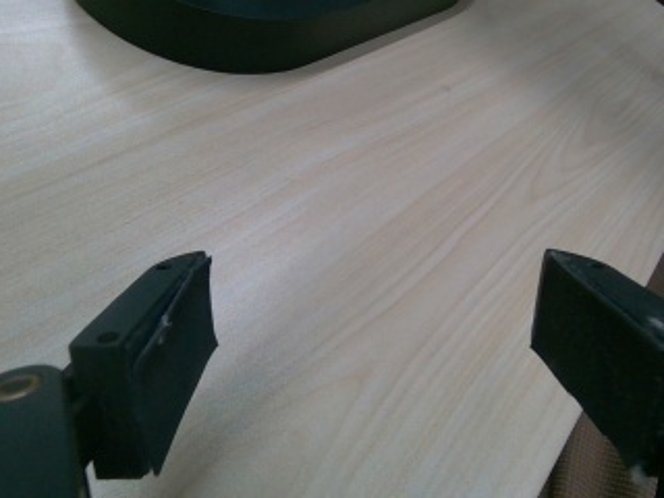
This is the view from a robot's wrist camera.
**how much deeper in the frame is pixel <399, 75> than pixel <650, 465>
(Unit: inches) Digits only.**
7.3

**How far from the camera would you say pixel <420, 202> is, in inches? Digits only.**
8.2

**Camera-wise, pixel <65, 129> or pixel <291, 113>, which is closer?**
pixel <65, 129>

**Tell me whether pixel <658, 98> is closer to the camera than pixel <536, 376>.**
no

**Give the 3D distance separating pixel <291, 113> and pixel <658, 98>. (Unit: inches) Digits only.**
12.4

